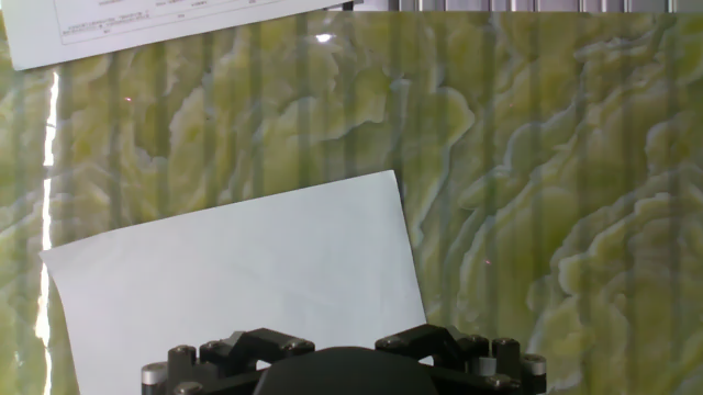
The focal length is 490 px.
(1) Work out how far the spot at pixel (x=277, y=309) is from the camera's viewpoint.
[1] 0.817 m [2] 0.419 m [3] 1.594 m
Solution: [2] 0.419 m
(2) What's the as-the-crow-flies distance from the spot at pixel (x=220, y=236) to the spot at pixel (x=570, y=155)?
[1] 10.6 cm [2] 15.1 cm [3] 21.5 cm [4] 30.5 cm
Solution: [4] 30.5 cm
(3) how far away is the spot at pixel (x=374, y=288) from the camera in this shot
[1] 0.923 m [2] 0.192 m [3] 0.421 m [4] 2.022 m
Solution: [3] 0.421 m
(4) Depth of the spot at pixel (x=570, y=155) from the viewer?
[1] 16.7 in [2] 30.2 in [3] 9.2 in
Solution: [1] 16.7 in
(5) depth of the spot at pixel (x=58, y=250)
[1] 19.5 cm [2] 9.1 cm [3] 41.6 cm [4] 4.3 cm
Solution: [3] 41.6 cm
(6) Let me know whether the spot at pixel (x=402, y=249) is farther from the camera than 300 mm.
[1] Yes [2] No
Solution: [1] Yes
